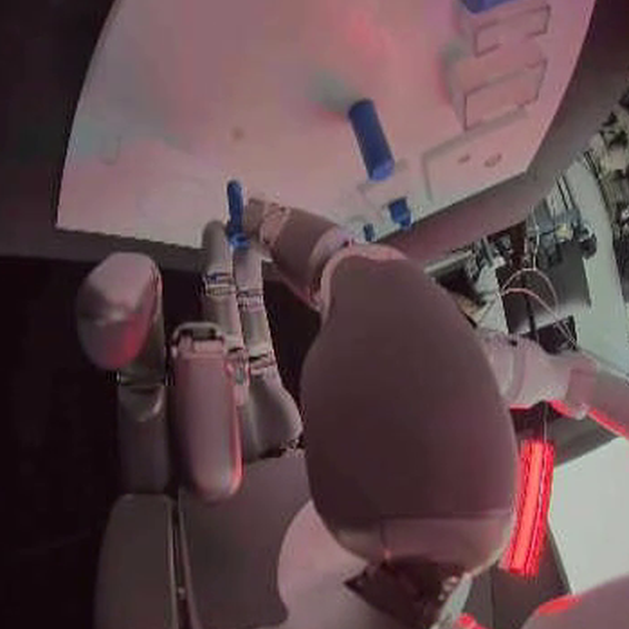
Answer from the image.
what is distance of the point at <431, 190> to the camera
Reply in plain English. The distance from the camera to the point at <431, 190> is 10.2in.
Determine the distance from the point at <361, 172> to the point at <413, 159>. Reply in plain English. As the crow flies, the point at <361, 172> to the point at <413, 159> is 2.1in.
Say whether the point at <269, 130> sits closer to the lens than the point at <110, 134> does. Nope.
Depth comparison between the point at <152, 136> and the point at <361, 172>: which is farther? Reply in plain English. Given the point at <152, 136> and the point at <361, 172>, the farther one from the lens is the point at <361, 172>.
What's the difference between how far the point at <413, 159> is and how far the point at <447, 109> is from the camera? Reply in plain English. The depth gap between the point at <447, 109> and the farther point at <413, 159> is 2.1in.
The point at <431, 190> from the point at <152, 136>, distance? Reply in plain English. The segment joining the point at <431, 190> and the point at <152, 136> has a length of 11.1in.
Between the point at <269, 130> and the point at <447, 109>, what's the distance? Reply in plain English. Straight-line distance, the point at <269, 130> to the point at <447, 109>: 5.3in.
